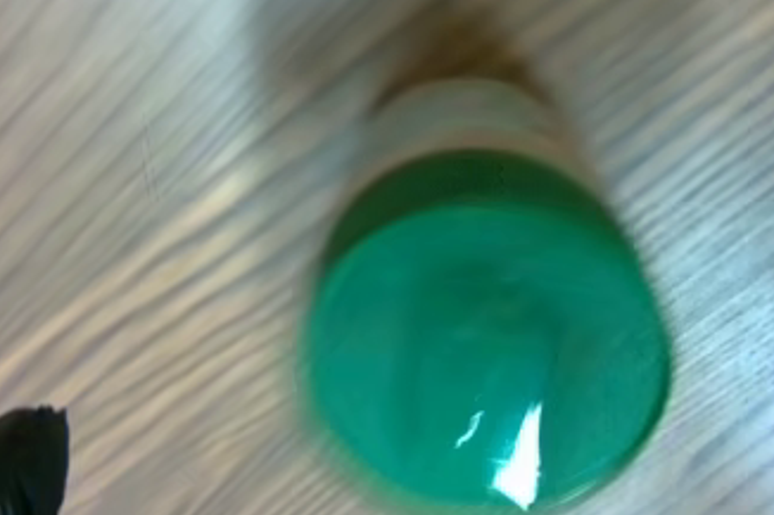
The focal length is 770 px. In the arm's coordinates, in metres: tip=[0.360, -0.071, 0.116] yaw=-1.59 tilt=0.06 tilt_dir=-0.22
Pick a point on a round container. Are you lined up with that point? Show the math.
Round container: at (487, 350)
Where the gripper would land: (435, 317)
Gap right in the picture ≈ 0.009 m
Gap up in the picture ≈ -0.005 m
Picture right, in the arm's axes = (cos(yaw), sin(yaw)) = (cos(-1.59), sin(-1.59)) = (-0.019, -1.000)
Picture up, in the arm's axes = (-sin(yaw), cos(yaw)) = (1.000, -0.019)
Move = gap right × picture right + gap up × picture up = 0.009 × (-0.019, -1.000) + (-0.005) × (1.000, -0.019) = (-0.005, -0.009) m
Goal = tip + move = (0.360, -0.071) + (-0.005, -0.009) = (0.355, -0.080) m
Length of the move = √((-0.005)² + (-0.009)²) = 0.010 m
Lined up (within 0.02 m)? 0.010 < 0.02, so yes
